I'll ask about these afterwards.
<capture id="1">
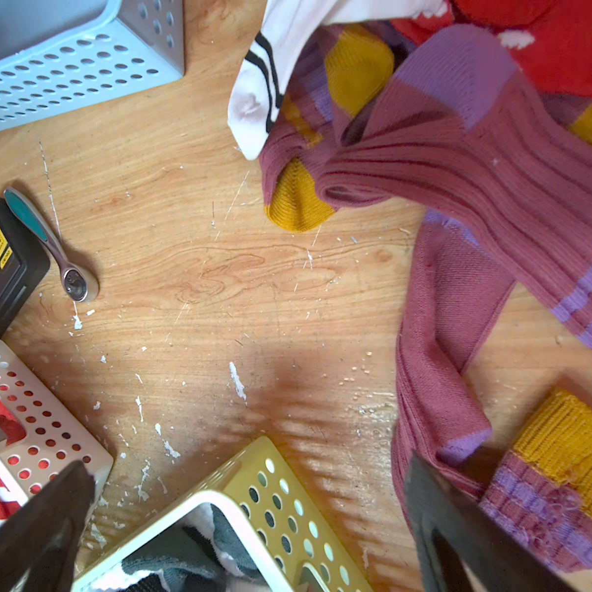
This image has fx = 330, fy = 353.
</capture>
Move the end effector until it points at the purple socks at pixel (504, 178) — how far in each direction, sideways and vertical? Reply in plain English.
It needs 11.6 cm to the right and 6.2 cm up.
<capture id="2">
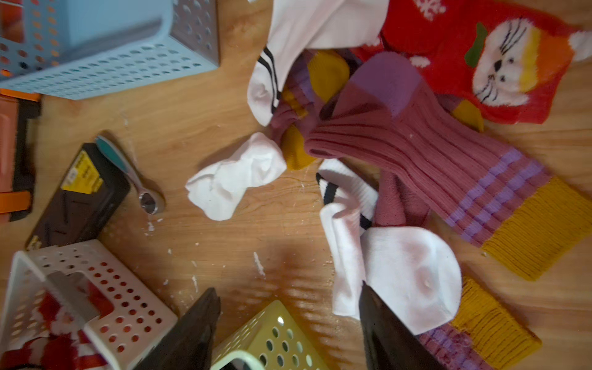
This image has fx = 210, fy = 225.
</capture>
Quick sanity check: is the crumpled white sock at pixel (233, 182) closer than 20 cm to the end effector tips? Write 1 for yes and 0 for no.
1
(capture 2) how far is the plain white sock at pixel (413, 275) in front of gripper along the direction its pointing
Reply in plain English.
5.9 cm along the approach axis.
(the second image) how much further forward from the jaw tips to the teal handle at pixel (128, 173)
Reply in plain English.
The teal handle at pixel (128, 173): 20.6 cm.
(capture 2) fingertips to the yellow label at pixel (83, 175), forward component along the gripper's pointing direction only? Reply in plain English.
20.7 cm ahead.
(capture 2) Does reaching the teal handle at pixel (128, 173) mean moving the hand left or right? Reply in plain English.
Left, judging by the image.
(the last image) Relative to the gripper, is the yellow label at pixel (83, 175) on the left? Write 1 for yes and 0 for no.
1
